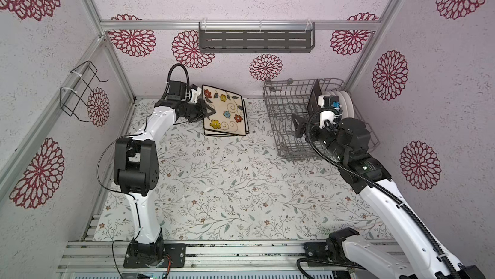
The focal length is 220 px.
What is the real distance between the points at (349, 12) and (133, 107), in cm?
114.1
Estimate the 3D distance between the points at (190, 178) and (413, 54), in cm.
97.5
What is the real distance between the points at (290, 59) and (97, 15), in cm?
87.7
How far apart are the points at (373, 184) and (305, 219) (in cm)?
41.8
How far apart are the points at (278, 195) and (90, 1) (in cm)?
105.2
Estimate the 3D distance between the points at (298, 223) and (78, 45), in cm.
105.4
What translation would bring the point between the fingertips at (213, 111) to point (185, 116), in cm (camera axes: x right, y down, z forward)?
-9.9, 2.0, -10.6
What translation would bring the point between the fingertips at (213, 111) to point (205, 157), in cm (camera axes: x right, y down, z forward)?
-4.1, 20.3, 5.5
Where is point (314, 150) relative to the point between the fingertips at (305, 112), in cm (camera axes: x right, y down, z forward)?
-4.2, 9.7, -18.8
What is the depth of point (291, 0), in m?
0.892
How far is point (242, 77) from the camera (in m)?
1.201
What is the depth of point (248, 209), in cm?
85.7
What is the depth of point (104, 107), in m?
1.017
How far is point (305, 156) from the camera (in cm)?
99.3
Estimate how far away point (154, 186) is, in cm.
56.5
